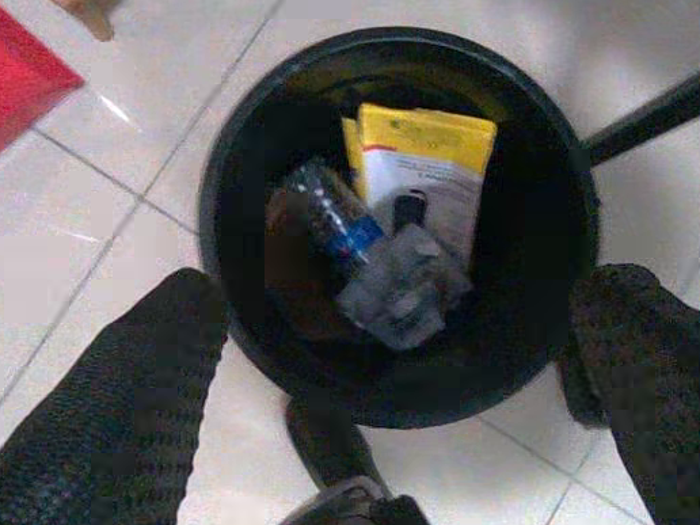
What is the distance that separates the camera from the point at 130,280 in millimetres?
547

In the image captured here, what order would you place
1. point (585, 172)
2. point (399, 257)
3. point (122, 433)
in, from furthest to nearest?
point (399, 257) → point (585, 172) → point (122, 433)

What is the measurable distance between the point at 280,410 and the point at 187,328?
0.477 meters

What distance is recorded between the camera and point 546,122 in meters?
0.353

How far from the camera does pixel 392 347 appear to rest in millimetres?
467

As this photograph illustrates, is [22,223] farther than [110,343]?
Yes

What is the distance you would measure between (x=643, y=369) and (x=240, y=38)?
560 mm

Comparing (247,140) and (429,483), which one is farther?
(429,483)

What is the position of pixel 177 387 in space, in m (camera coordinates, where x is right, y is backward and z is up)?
(-0.024, -0.075, -0.017)

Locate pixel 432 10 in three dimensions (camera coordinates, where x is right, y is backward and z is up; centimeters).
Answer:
(8.6, -57.3, 26.5)

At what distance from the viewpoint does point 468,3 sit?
0.579 m

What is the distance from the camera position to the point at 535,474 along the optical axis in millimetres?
565

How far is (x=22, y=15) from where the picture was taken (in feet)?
1.736

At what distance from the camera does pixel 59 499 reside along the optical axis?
54 mm

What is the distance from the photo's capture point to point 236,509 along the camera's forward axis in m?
0.535

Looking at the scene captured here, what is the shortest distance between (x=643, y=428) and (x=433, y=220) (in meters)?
0.390

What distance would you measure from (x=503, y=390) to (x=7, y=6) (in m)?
0.567

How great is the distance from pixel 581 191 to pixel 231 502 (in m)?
0.426

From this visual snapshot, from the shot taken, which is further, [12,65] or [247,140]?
[12,65]

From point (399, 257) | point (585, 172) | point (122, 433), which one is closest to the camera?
point (122, 433)

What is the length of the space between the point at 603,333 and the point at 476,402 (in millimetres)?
248

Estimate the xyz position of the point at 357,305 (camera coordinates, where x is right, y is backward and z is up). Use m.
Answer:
(0.006, -0.459, -0.037)

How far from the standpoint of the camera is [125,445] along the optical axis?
0.202ft
